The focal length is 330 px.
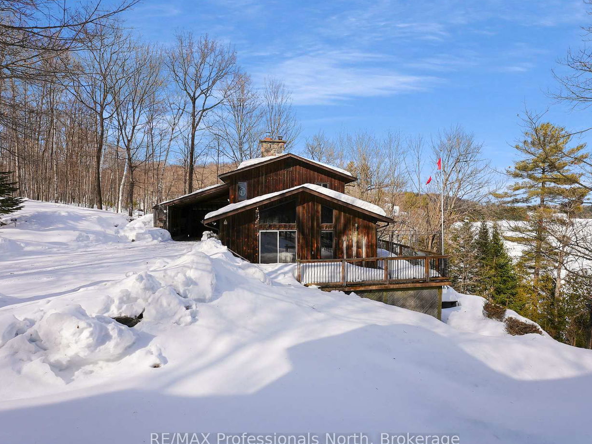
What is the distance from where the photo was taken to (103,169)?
4903 cm

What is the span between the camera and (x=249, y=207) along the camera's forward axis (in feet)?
48.0

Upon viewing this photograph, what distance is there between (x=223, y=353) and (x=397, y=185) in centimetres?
2990

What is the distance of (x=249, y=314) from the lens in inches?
266

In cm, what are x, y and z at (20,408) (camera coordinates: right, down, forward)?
(-290, 196, 366)

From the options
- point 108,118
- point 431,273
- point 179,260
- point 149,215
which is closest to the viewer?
point 179,260

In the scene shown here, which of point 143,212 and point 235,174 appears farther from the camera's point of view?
point 143,212

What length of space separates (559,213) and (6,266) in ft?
107

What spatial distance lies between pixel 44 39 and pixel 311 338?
20.7ft

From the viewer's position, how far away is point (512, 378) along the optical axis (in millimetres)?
6147

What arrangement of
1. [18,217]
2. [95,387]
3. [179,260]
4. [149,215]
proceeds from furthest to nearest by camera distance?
[149,215] > [18,217] > [179,260] > [95,387]

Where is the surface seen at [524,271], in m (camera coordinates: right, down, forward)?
(16.98, 3.64, 24.34)

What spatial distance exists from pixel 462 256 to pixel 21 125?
26.7m

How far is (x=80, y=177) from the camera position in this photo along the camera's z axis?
3909 cm

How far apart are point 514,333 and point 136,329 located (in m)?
16.1

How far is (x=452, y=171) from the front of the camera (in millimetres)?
27715

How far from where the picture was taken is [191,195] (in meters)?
20.0

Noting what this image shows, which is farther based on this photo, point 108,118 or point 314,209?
point 108,118

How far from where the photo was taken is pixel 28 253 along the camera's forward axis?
13449 millimetres

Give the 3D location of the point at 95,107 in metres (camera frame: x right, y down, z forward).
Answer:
(-17.45, -10.05, 29.23)

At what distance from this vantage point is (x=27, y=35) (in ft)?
15.3

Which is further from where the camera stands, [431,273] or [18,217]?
[18,217]

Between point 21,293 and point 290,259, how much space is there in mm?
9870
